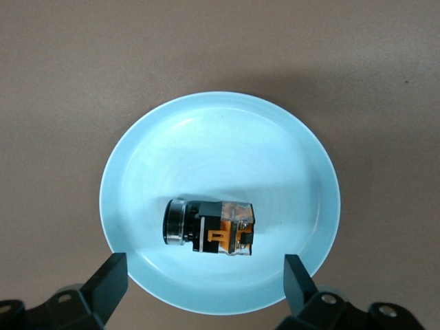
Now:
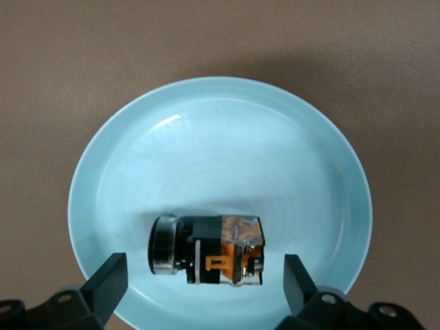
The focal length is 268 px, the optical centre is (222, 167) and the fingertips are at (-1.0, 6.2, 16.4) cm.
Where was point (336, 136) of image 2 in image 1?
[314, 142]
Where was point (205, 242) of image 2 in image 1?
[208, 218]
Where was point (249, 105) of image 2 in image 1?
[248, 114]
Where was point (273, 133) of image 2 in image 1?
[266, 136]
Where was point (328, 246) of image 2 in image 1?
[307, 230]
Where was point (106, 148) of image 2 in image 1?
[133, 143]
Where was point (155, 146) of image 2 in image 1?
[171, 143]
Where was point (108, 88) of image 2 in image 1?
[137, 95]
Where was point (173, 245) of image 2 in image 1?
[183, 221]
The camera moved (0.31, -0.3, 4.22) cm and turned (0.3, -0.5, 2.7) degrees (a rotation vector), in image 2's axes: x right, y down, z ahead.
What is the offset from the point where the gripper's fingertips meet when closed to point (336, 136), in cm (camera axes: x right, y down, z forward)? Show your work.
Match in image 1: (314, 142)
Lens distortion: small
With the camera's turn undone = (314, 142) rotated by (-0.3, 0.5, -2.7) degrees = (315, 139)
Shift in x = 315 - 336 = -21 px
Pixels from centre = 315 - 222 = 93 px
Depth = (focal length · move right - pixels from centre · move ahead) / shift = (268 · 0.31 - 93 · 4.22) / (-21) = (83.08 - 392.46) / (-21) = -309.38 / (-21) = 14.7 cm
Right of the camera = (x - centre x) · depth / focal length = (336 - 222) · 14.7 / 268 = 6.3 cm
Down from the camera = (y - centre y) · depth / focal length = (136 - 167) · 14.7 / 268 = -1.7 cm
From the fingertips = (right, down, depth) - fingertips = (6.3, -1.7, 14.7) - (-1.0, 6.2, 16.4) = (7.3, -7.9, -1.7) cm
Between the fingers? no
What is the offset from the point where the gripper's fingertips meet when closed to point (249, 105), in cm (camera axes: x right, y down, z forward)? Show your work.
Match in image 1: (248, 114)
Lens distortion: small
With the camera's turn undone = (248, 114) rotated by (-0.3, 0.5, -2.7) degrees = (248, 114)
Shift in y = 114 - 105 = 9 px, too small to triangulate
Depth ≈ 15.3 cm
Right of the camera = (x - centre x) · depth / focal length = (249 - 222) · 15.3 / 268 = 1.5 cm
Down from the camera = (y - centre y) · depth / focal length = (105 - 167) · 15.3 / 268 = -3.5 cm
From the fingertips = (right, down, depth) - fingertips = (1.5, -3.5, 15.3) - (-1.0, 6.2, 16.4) = (2.5, -9.7, -1.1) cm
Between the fingers? no
